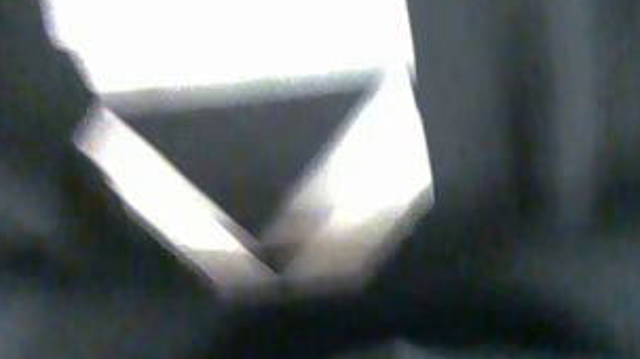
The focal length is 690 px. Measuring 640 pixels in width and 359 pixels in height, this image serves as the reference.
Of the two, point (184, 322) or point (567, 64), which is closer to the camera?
point (567, 64)

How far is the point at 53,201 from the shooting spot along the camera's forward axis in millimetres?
172

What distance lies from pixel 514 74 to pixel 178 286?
0.093m

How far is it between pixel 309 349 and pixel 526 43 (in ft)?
0.287

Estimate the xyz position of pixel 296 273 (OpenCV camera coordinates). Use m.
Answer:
(-0.005, 0.023, 0.164)

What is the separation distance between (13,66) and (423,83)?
0.095 meters

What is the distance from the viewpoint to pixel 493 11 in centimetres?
15.2

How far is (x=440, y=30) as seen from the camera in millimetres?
154

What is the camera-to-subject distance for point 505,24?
0.496ft

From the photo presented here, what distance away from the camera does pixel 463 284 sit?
0.519 ft

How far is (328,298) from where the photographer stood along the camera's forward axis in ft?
0.536

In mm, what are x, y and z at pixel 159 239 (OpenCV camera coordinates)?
(-38, 15, 169)

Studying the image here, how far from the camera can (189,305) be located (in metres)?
0.169

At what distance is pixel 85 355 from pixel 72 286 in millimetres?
18

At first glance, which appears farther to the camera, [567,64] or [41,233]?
[41,233]

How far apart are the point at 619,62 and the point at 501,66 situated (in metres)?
0.026

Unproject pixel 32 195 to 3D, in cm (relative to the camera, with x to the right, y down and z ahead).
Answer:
(-6.8, 0.4, 17.2)

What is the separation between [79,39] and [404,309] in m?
0.097

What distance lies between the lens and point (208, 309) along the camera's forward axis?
169mm

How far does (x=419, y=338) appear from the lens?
0.530 feet
